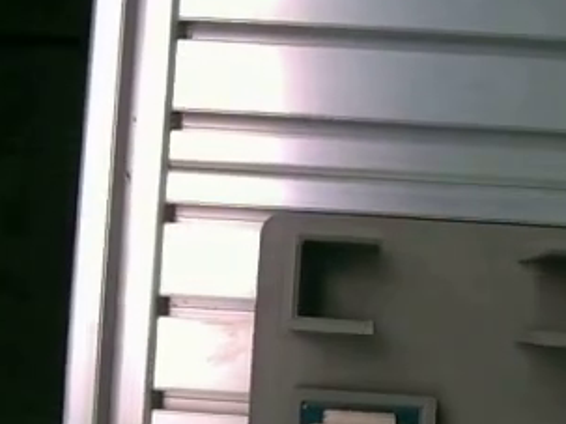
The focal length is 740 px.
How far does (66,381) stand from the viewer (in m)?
0.313

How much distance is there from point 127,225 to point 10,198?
936 millimetres

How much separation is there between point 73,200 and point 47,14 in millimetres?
299

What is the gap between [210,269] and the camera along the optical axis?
31.7cm

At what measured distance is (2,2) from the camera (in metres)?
1.224

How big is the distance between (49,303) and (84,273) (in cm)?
89.3

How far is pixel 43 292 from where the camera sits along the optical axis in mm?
1162

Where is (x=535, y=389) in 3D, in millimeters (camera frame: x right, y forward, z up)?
(103, 293, -72)

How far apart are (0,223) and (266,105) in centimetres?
96.5

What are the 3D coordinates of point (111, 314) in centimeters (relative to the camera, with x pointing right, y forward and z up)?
(-7.3, 31.8, -4.4)

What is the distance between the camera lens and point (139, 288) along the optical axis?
317 millimetres

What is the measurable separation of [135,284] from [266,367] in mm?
67

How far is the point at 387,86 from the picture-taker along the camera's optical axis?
0.320 metres

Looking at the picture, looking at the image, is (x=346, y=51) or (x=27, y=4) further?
(x=27, y=4)

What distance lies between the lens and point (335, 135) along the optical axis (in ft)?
1.052

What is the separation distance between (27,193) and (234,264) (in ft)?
3.112

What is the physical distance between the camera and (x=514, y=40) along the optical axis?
0.319 metres

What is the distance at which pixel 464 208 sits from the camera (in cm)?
31.2

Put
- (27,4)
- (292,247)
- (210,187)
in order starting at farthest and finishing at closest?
(27,4)
(210,187)
(292,247)

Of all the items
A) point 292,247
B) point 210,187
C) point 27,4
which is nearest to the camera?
point 292,247

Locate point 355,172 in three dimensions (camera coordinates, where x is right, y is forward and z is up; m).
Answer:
(0.031, 0.318, 0.016)

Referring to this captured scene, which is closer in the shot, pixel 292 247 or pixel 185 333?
pixel 292 247

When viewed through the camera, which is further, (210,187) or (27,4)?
(27,4)
